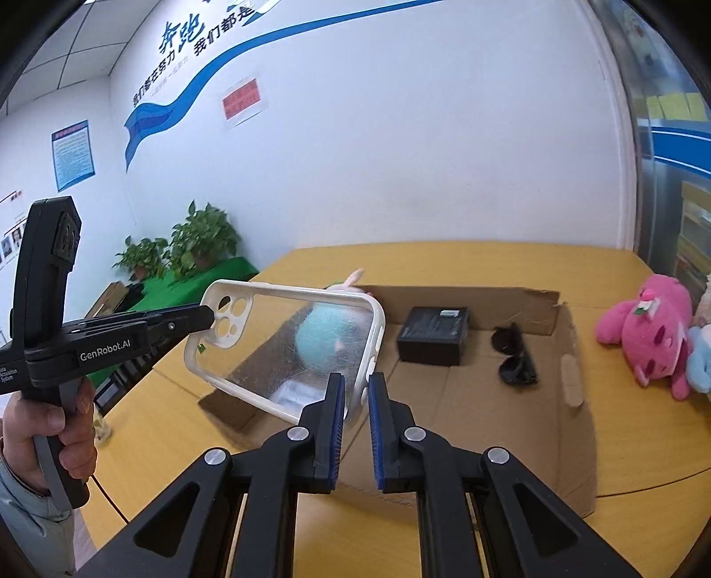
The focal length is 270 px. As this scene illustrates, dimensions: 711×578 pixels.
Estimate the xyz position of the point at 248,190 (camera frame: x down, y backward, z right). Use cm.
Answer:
(-53.1, -108.2, -47.9)

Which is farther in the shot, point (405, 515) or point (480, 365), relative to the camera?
point (480, 365)

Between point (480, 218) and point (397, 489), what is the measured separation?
88.1 centimetres

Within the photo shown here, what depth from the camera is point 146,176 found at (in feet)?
4.357

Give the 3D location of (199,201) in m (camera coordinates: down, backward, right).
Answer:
(-0.585, -1.238, -0.852)

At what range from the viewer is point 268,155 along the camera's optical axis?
94.8 centimetres

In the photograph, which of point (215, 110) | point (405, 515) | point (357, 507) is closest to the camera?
point (405, 515)

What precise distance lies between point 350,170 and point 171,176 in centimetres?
118.8

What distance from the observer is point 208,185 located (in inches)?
45.43

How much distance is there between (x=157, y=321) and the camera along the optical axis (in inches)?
5.18

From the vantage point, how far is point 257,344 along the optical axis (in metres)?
0.164

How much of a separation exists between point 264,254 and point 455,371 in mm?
1112

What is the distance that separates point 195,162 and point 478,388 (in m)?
1.538

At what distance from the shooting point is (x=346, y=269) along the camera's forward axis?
0.815 meters

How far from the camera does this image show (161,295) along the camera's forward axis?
1.136 meters

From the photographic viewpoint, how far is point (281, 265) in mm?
1001

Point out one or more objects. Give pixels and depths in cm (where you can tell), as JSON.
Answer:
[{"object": "bright pink plush bear", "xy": [646, 335]}, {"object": "small black rectangular box", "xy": [433, 335], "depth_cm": 38.8}]

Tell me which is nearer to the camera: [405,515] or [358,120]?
[405,515]
